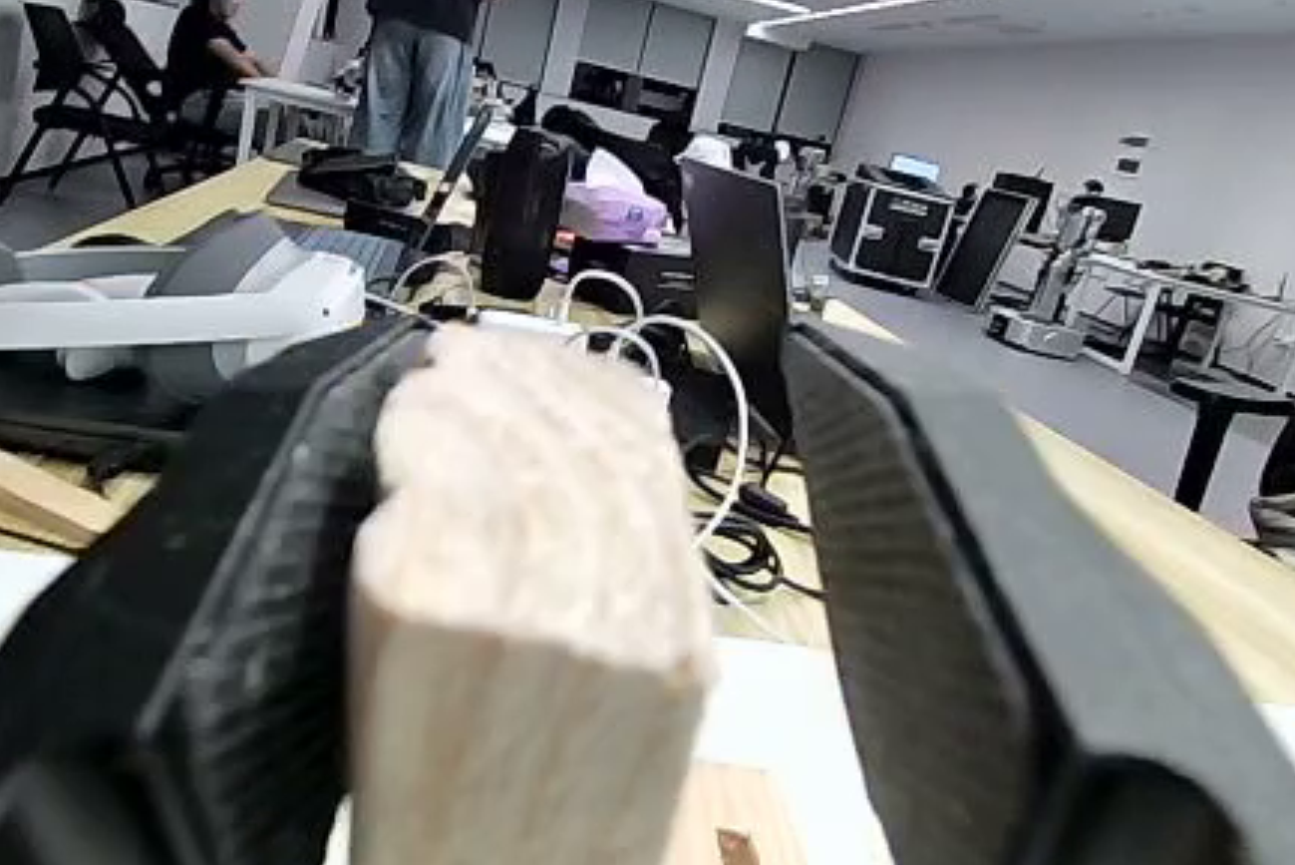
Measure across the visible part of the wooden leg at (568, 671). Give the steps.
Real size: about 2.5 cm
Endpoints: (348, 669), (712, 673)
Size in pixels = sqrt((712 - 348)^2 + (673 - 669)^2) = 364 px
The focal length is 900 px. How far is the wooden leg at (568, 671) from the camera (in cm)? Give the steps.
Depth = focal length * real size / size in pixels = 900 * 2.5 / 364 = 6.2 cm
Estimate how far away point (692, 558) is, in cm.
7.0
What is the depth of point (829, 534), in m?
0.087
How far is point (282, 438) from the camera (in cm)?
6.8
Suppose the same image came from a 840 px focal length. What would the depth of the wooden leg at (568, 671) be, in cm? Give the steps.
Depth = focal length * real size / size in pixels = 840 * 2.5 / 364 = 5.8 cm
